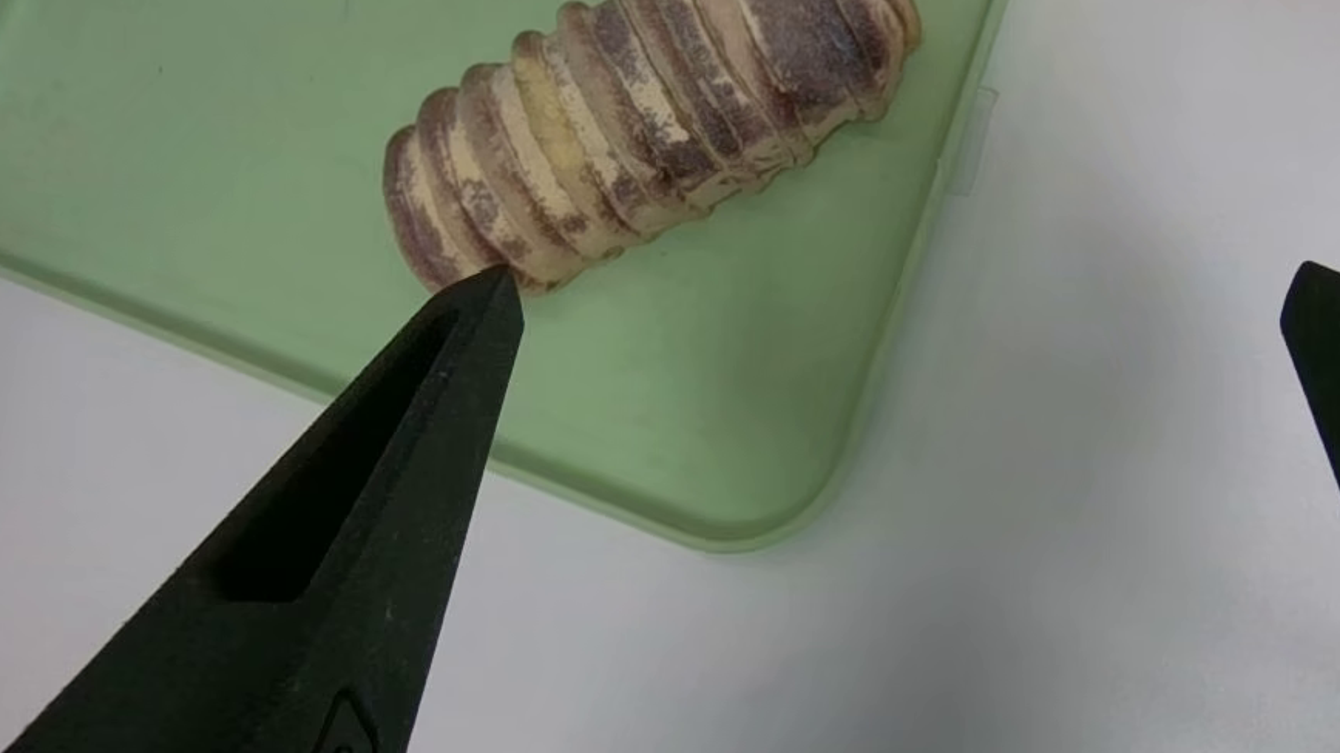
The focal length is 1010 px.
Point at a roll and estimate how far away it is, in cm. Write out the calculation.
Location: (650, 88)
Endpoints: (584, 3), (708, 213)
Size in the image = √((708 - 584)² + (213 - 3)²) = 244 px
Real size ≈ 6.4 cm
Depth = focal length · real size / size in the image = 1010 · 6.4 / 244 = 26.5 cm
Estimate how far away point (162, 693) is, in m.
0.062
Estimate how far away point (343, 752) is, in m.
0.071
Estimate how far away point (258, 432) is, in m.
0.313
